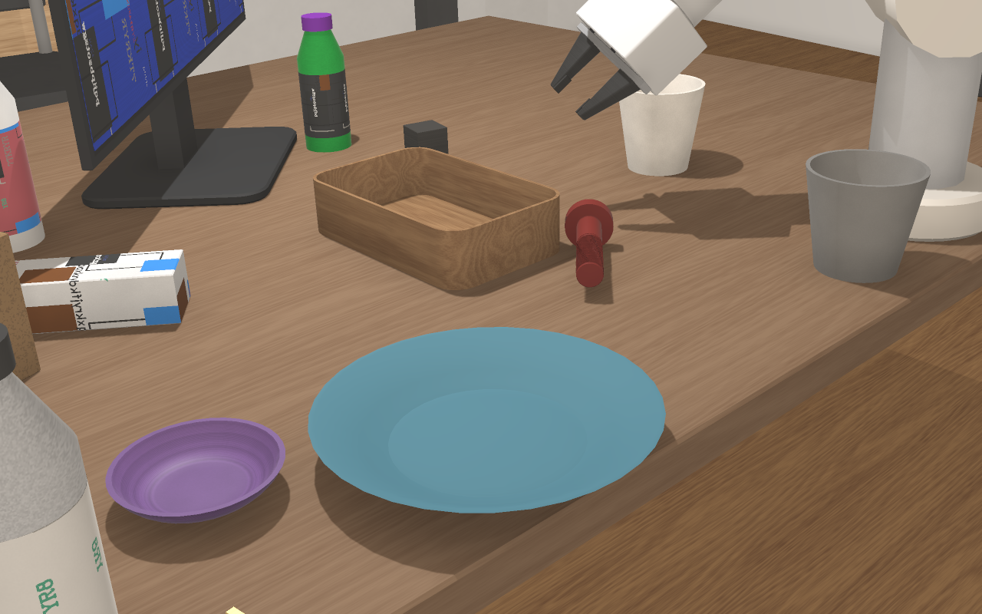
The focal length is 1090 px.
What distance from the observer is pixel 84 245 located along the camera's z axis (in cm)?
89.6

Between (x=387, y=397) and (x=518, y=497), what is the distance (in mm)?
124

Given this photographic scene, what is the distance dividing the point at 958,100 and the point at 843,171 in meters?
0.107

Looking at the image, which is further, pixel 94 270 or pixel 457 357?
pixel 94 270

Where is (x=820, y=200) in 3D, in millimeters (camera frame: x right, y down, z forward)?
(234, -75, 771)

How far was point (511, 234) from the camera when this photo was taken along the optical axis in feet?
2.649

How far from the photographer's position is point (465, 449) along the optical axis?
0.595m

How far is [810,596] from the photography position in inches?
55.42

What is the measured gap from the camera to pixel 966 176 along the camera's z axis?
0.879 m

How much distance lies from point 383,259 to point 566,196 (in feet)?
0.676

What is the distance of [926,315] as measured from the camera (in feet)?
2.568

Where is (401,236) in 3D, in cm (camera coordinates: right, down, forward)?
(-6.7, -5.3, 81.4)

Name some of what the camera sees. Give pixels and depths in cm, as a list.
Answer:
- bolt (588,236): 80.4 cm
- block (426,136): 105.6 cm

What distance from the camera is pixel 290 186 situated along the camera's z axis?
1.015 m

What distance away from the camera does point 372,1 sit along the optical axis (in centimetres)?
409.0

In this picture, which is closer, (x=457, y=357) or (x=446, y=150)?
(x=457, y=357)

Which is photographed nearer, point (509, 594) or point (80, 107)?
point (80, 107)

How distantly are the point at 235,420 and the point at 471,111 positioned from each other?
2.306 ft
